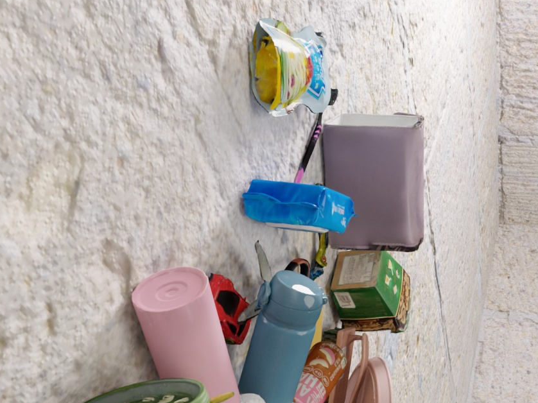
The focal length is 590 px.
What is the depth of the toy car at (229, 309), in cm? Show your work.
Opposite edges: (219, 274), (239, 344)
Real size parallel to the image plane ≈ 7.8 cm
Size in pixels = √((239 − 219)² + (344 − 274)²) = 73 px
Depth = focal length × real size / size in pixels = 590 × 7.8 / 73 = 63.0 cm
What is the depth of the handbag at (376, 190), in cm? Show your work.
Opposite edges: (372, 114), (372, 250)
Real size parallel to the image plane ≈ 20.2 cm
Size in pixels = 250 − 114 = 136 px
Depth = focal length × real size / size in pixels = 590 × 20.2 / 136 = 87.6 cm
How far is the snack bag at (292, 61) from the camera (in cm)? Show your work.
Opposite edges: (275, 19), (275, 116)
Real size parallel to the image plane ≈ 12.0 cm
Size in pixels = 116 − 19 = 97 px
Depth = focal length × real size / size in pixels = 590 × 12.0 / 97 = 73.0 cm
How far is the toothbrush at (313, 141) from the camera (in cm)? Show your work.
Opposite edges: (335, 89), (294, 182)
Real size parallel to the image plane ≈ 14.0 cm
Size in pixels = √((335 − 294)² + (182 − 89)²) = 102 px
Depth = focal length × real size / size in pixels = 590 × 14.0 / 102 = 81.0 cm
